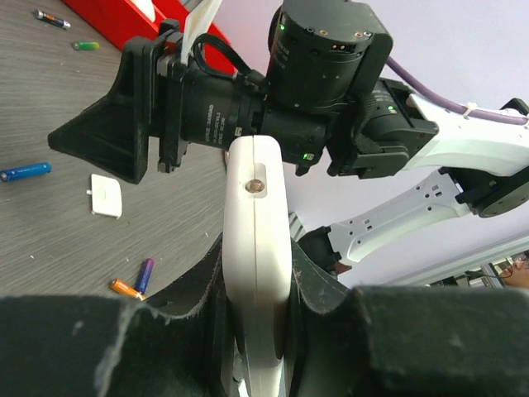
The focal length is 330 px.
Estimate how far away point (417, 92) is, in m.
0.29
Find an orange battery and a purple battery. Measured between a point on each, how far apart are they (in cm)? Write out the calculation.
Orange battery: at (118, 285), depth ≈ 31.7 cm
Purple battery: at (147, 266), depth ≈ 36.0 cm
Gap across the image ≈ 1.7 cm
Depth gap = 36.0 - 31.7 = 4.3 cm
Total distance = sqrt(gap across the image^2 + depth gap^2) = sqrt(1.7^2 + 4.3^2) = 4.6 cm
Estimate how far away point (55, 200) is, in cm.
31.0
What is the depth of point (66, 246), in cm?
29.9
